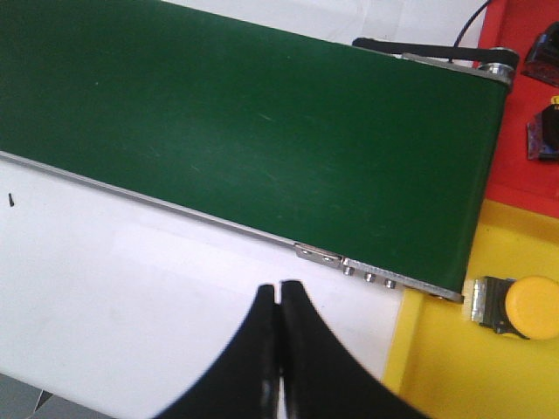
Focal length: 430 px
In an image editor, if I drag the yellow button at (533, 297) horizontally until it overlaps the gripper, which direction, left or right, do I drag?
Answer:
left
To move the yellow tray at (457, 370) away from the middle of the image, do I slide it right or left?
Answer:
right
